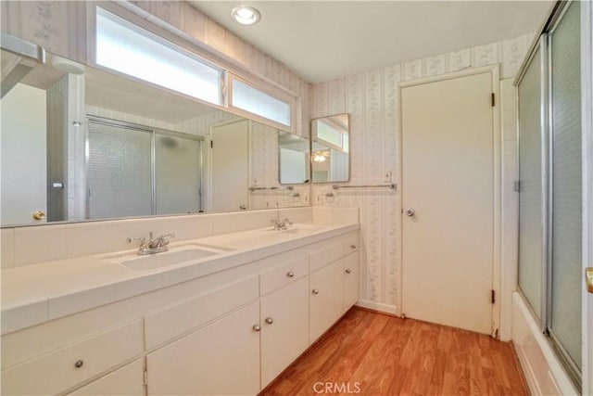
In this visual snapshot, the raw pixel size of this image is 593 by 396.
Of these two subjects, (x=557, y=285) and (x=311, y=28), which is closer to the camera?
(x=557, y=285)

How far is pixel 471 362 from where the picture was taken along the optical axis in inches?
68.1

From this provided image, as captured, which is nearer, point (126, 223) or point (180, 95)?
point (126, 223)

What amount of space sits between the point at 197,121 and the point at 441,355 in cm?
229

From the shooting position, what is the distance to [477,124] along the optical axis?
2051 mm

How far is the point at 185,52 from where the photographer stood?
165 centimetres

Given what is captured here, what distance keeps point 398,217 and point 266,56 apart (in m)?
1.81

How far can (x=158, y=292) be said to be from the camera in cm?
92

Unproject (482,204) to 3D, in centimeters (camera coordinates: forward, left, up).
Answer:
(204, -145, -5)

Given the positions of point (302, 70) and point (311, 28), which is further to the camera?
point (302, 70)

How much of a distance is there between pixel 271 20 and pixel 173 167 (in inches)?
46.3

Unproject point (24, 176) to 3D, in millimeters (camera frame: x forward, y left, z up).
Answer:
(1051, 1096, 86)

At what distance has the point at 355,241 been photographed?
2441 millimetres

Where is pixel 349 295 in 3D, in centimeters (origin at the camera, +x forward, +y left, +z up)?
(233, -48, -87)

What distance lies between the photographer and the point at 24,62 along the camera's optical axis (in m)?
1.06

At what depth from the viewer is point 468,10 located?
167 cm

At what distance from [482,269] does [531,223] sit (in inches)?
24.4

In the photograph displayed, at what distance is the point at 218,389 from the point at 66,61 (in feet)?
5.20

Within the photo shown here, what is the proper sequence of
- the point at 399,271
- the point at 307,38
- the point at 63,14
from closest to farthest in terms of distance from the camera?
the point at 63,14
the point at 307,38
the point at 399,271

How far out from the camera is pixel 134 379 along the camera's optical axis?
2.78ft

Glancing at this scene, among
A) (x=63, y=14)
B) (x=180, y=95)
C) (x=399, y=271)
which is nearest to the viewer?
(x=63, y=14)

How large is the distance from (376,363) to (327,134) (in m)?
2.04

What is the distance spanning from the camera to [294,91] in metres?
2.56
